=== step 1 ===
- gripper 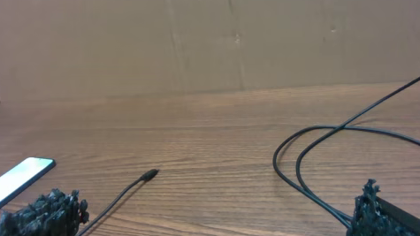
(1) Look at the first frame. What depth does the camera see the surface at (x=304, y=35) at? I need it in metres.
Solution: 0.559 m
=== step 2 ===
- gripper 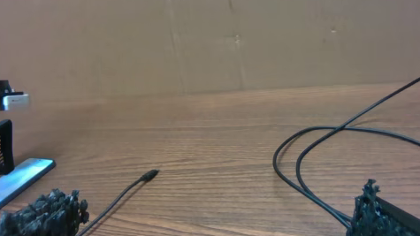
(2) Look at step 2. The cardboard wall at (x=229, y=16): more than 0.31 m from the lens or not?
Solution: yes
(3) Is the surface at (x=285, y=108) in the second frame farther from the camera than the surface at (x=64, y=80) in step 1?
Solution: no
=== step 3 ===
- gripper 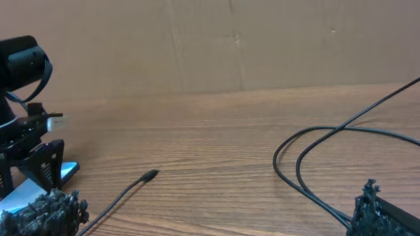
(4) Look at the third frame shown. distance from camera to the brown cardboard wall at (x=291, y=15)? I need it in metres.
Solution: 0.550 m
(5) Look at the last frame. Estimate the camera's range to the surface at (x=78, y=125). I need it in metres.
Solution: 0.656 m
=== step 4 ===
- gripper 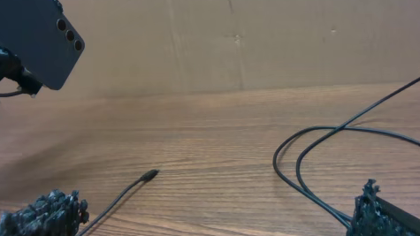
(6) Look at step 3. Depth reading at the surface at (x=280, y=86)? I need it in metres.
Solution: 0.625 m
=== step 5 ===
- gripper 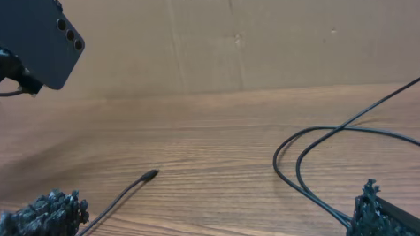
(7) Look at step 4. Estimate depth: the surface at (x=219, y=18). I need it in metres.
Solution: 0.596 m
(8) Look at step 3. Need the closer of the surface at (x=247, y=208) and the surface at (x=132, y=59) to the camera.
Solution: the surface at (x=247, y=208)
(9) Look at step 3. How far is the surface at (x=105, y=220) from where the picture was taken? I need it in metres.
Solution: 0.374 m
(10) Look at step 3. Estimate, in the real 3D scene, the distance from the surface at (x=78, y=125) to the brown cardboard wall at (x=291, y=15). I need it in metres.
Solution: 0.517 m
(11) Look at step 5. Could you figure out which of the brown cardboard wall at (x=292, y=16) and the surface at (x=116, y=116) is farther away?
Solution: the surface at (x=116, y=116)
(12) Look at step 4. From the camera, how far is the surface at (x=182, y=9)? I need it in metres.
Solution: 0.610 m
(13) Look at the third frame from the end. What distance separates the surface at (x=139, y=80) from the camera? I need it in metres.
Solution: 0.731 m
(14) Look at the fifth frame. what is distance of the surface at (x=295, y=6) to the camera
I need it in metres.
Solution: 0.539 m
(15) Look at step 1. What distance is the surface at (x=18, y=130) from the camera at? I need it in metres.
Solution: 0.705 m
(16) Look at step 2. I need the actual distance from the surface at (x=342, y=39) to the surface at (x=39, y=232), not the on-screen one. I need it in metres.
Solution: 0.583 m
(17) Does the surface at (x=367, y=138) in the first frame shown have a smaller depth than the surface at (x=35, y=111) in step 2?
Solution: yes
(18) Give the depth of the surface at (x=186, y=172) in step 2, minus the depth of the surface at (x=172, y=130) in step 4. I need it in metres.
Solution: -0.123 m
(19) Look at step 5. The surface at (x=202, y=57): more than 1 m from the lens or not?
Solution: no
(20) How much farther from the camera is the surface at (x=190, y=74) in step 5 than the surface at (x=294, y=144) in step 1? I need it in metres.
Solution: 0.246 m
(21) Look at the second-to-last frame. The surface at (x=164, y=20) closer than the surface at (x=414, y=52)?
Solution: no
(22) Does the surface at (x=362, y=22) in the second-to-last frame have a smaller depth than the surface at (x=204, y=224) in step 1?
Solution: no
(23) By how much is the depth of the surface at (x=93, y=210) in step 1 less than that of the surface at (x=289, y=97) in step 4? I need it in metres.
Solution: 0.184 m
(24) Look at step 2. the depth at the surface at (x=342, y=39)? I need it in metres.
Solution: 0.541 m
